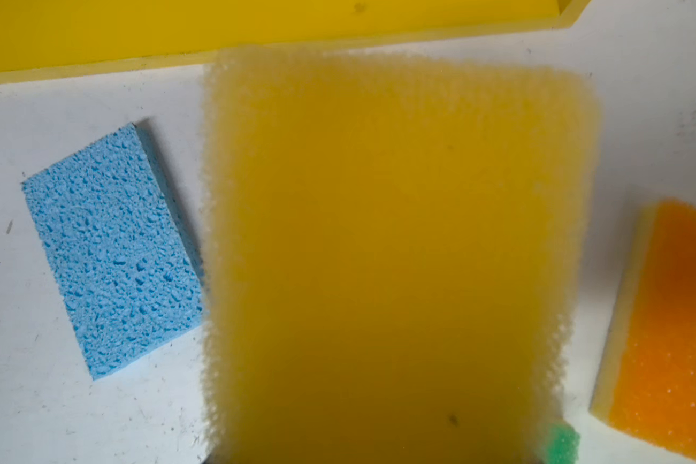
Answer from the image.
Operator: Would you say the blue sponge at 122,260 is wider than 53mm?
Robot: yes
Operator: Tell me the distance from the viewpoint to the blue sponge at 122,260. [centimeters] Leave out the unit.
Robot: 20.6
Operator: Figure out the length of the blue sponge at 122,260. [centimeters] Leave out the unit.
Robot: 11.9
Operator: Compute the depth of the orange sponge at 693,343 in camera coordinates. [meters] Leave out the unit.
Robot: 0.179
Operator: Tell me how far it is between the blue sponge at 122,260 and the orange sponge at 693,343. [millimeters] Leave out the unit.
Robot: 306
